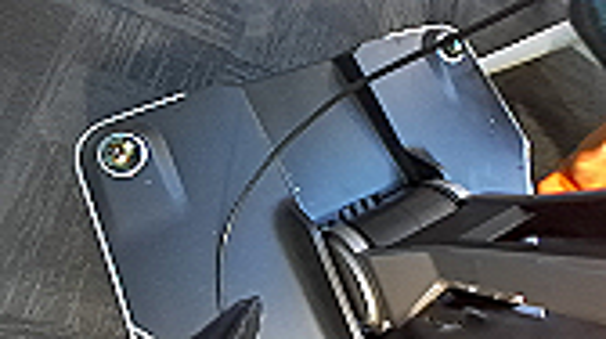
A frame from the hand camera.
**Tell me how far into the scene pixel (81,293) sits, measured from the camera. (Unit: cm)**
~58.2 centimeters

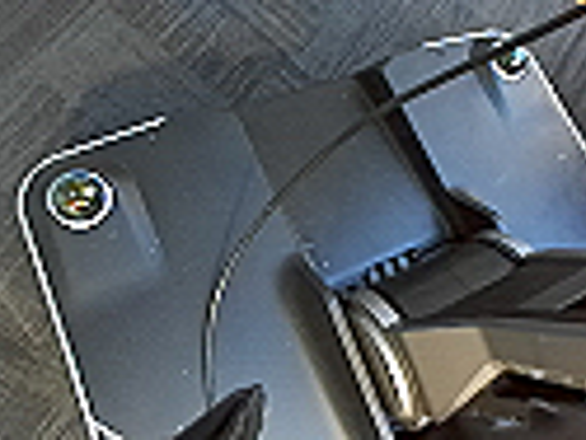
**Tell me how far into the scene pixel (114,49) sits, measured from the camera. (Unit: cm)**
~71.3 centimeters

